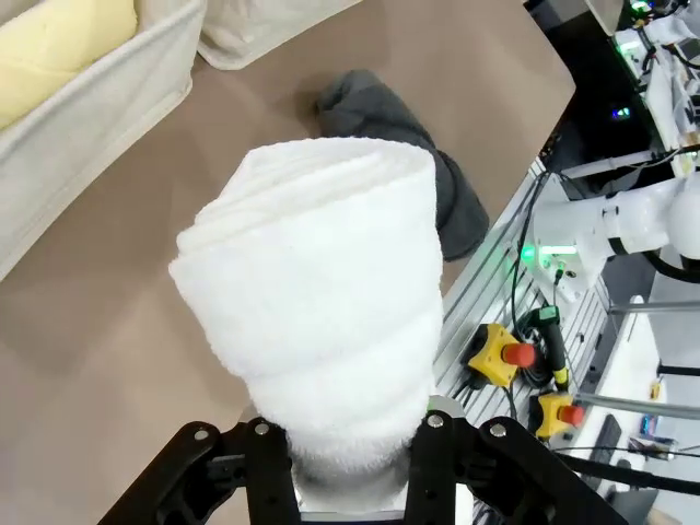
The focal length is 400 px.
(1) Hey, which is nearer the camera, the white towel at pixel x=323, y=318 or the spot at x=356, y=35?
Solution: Going with the white towel at pixel x=323, y=318.
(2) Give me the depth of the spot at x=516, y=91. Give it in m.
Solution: I'd say 0.528 m.
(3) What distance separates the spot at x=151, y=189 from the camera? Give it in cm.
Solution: Maybe 29.9 cm.
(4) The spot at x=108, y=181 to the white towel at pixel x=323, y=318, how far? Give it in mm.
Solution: 287 mm
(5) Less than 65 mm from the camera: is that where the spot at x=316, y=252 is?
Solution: no
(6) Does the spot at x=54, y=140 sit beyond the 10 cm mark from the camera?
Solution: yes
